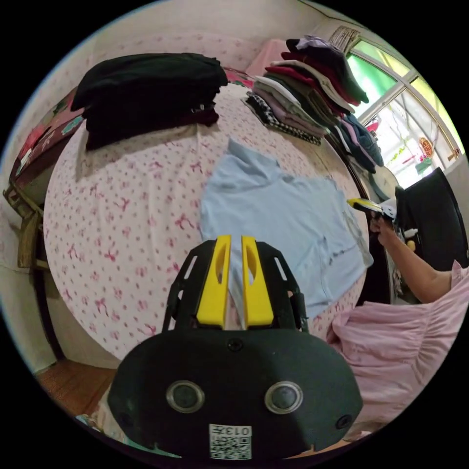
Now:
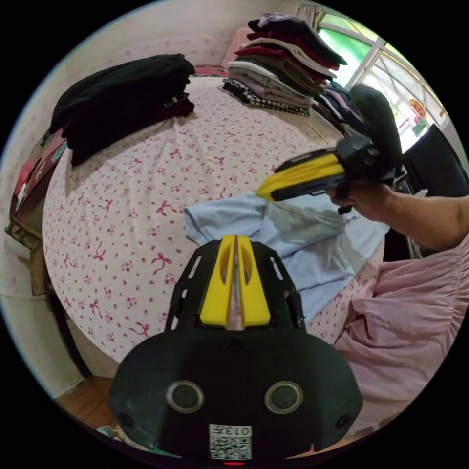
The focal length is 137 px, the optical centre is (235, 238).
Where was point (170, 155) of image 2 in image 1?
[191, 167]
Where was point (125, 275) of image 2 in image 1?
[139, 279]
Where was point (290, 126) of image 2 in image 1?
[301, 155]
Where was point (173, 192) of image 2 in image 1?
[191, 207]
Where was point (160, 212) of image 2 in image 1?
[178, 224]
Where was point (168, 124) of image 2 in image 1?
[191, 131]
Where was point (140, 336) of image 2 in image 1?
[146, 336]
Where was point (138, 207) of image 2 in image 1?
[156, 214]
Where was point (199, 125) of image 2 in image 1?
[220, 140]
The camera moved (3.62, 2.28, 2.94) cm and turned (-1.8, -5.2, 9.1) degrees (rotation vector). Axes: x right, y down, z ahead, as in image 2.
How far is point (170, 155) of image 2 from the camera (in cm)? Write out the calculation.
In image 1: (191, 167)
Lens distortion: too large to triangulate
Estimated depth ≈ 21.1 cm
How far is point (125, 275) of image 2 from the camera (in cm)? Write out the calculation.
In image 1: (139, 279)
Lens distortion: too large to triangulate
Estimated depth ≈ 14.6 cm
